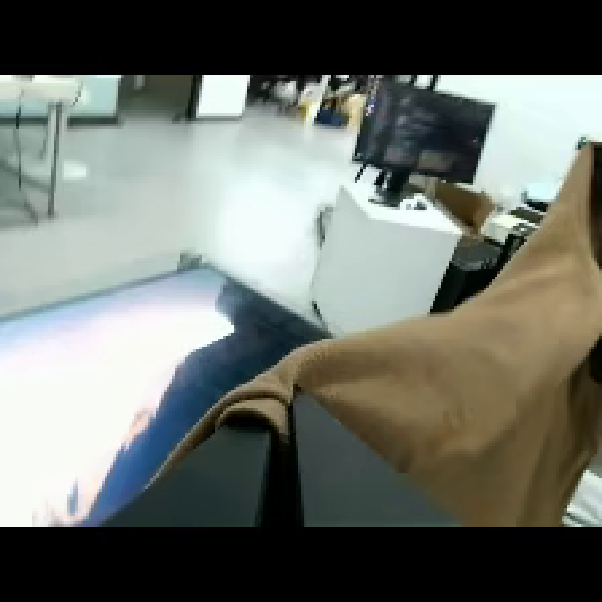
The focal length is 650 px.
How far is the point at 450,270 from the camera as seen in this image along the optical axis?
3.176 m

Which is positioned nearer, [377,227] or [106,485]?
[106,485]

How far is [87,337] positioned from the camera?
119.7 cm

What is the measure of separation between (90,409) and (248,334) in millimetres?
429

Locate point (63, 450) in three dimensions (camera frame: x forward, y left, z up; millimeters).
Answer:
(934, 315, -201)

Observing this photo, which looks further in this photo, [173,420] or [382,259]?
[382,259]

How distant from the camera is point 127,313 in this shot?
1312mm

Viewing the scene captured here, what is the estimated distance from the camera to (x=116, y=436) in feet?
3.252

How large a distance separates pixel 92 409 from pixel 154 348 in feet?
0.744

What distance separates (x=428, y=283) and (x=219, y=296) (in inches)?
72.42

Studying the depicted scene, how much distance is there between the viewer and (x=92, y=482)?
2.951 ft

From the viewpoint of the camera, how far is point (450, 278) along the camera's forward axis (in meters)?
3.182

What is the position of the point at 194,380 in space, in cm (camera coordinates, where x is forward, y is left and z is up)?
(117.4, 15.6, -12.5)

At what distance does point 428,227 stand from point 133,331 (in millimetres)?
2051

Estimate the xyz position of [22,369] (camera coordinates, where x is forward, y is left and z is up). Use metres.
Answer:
(1.062, 0.425, -0.096)

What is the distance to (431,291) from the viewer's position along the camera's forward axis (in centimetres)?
312.2

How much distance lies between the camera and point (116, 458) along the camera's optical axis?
95.2 cm

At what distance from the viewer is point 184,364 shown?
1208 millimetres

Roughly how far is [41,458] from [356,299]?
2452 millimetres

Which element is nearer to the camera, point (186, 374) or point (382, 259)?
point (186, 374)

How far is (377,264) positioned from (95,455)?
2333 millimetres
